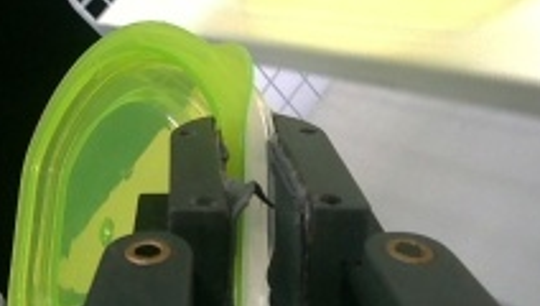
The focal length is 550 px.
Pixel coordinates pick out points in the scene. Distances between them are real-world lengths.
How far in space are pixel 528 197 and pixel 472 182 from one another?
33 millimetres

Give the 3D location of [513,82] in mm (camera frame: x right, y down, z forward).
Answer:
(57, -17, 139)

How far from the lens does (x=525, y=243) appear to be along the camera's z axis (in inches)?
12.22

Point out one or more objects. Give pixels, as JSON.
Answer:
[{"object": "round container", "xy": [95, 210]}]

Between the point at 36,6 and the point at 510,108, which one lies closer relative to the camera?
the point at 510,108

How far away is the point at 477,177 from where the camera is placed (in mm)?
348

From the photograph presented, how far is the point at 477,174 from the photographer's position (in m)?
0.349

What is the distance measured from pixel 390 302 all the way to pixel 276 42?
14.9 cm

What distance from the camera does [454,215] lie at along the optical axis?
1.120 ft

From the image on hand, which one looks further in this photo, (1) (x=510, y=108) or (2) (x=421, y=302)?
(1) (x=510, y=108)

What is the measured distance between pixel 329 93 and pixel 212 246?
39.3 centimetres

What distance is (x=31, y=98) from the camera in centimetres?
116.0

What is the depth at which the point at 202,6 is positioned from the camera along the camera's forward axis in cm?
25.6

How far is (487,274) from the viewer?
0.311m

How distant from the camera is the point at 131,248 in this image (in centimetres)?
7.3

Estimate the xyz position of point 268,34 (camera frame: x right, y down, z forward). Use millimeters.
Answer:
(-1, -45, 209)

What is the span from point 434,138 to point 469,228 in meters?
0.071

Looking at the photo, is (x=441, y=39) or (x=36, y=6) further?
(x=36, y=6)
